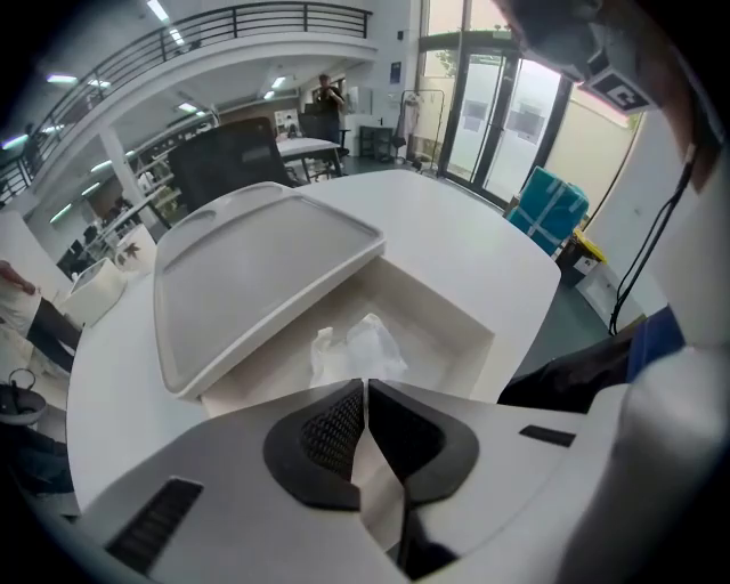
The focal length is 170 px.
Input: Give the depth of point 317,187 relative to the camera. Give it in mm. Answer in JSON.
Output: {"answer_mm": 404}
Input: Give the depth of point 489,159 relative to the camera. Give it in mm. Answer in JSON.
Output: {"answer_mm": 1833}
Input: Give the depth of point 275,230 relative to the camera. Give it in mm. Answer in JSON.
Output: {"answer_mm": 154}
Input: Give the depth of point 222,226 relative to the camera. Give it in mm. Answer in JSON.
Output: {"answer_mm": 156}
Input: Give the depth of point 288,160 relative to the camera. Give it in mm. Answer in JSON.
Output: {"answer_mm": 885}
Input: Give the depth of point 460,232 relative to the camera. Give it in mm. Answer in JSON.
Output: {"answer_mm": 281}
